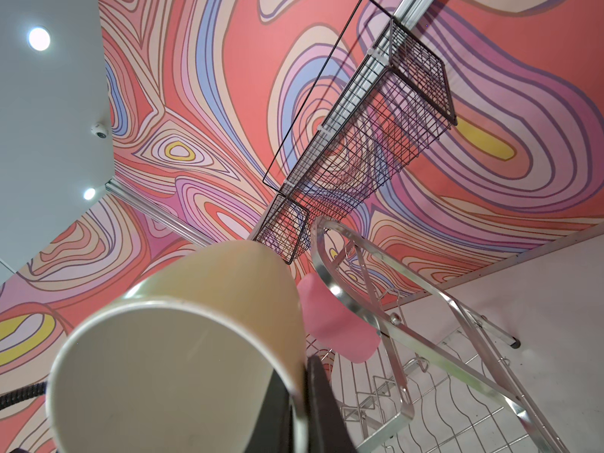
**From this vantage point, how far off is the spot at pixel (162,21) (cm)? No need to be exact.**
46 cm.

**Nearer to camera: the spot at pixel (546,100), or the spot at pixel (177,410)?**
The spot at pixel (177,410).

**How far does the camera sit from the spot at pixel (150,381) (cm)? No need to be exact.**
11 cm.

